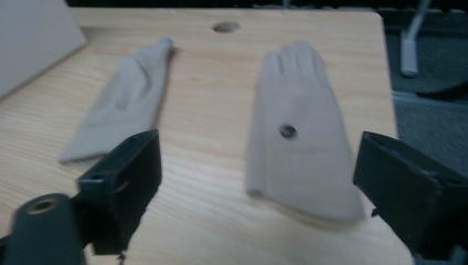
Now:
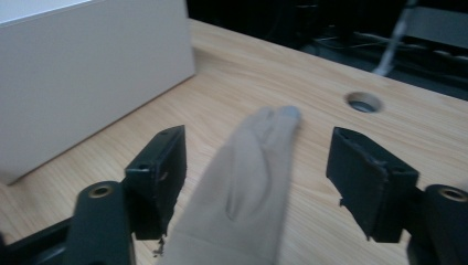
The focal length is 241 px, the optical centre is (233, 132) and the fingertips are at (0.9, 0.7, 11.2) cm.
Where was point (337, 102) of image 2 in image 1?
[206, 32]
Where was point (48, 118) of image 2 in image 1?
out of view
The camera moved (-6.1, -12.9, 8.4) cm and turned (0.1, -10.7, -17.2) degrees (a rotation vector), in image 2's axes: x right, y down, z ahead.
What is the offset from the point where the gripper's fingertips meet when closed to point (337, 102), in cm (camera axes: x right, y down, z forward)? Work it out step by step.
In image 1: (206, 32)
Lens distortion: small
With the camera's turn undone = (206, 32) rotated by (-0.1, 10.7, 17.2) degrees = (281, 35)
Disparity in y = 35 - 102 = -67 px
Pixels from centre = 35 - 132 = -97 px
Depth = (focal length × move down - pixels from centre × move ahead) / disparity = (241 × (-12.9) - (-97) × 8.4) / (-67) = (-3108.9 - (-814.8)) / (-67) = -2294.1 / (-67) = 34.2 cm
Right of the camera = (x - centre x) × depth / focal length = (337 - 233) × 34.2 / 241 = 14.8 cm
Down from the camera = (y - centre y) × depth / focal length = (102 - 132) × 34.2 / 241 = -4.3 cm
Offset = (right, down, depth) - fingertips = (14.8, -4.3, 34.2) - (0.9, 0.7, 11.2) = (13.9, -5.0, 23.0) cm
Between the fingers? no
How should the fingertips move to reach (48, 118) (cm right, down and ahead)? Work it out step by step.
In image 1: out of view, so can't triangulate
Estimated depth ≈ 25.4 cm
Right of the camera ≈ -19.8 cm
Down from the camera ≈ -1.4 cm
Offset = (right, down, depth) - fingertips = (-19.8, -1.4, 25.4) - (0.9, 0.7, 11.2) = (-20.7, -2.1, 14.2) cm
Between the fingers? no
